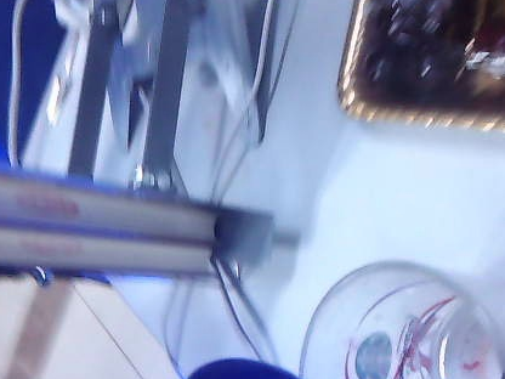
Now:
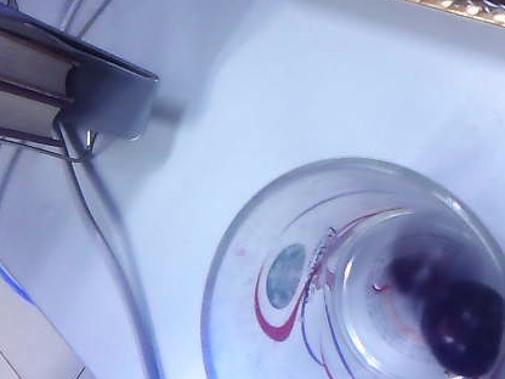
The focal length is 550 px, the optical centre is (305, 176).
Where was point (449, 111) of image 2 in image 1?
[501, 203]
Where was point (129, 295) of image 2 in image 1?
out of view
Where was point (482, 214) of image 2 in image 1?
out of view
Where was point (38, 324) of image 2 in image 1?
out of view
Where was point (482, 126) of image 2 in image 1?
out of view
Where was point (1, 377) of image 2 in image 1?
out of view
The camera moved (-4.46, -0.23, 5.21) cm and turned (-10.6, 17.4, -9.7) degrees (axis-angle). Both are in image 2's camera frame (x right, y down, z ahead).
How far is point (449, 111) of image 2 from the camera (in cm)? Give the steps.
Same point in image 1: (501, 203)
Lens distortion: small
Corrected for the turn = (501, 203) rotated by (10.6, -17.4, 9.7) degrees = (329, 119)
Parallax in x = 329 − 449 = -120 px
Pixels from centre = 329 − 305 = 24 px
Depth = (focal length × move right − pixels from centre × move ahead) ÷ parallax = (550 × (-4.46) − 24 × 5.21) ÷ (-120) = (-2453 − 125.04) ÷ (-120) = -2578.04 ÷ (-120) = 21.5 cm
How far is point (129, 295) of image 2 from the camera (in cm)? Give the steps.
Same point in image 1: out of view, so can't triangulate
Depth ≈ 26.4 cm
